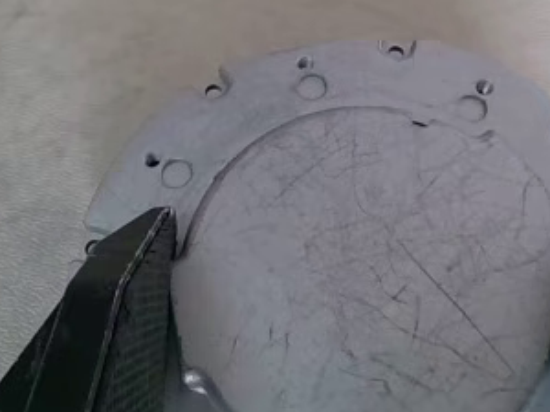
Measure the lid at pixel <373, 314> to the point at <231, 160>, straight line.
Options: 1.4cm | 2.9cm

2.9cm

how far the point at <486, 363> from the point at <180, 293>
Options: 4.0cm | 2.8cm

4.0cm

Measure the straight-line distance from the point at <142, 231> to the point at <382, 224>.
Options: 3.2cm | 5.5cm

3.2cm

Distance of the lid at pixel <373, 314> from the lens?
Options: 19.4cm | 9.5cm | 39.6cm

9.5cm

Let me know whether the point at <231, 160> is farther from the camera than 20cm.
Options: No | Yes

No

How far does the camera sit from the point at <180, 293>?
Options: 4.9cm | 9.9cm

9.9cm

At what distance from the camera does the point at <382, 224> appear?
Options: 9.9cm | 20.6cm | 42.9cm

9.9cm

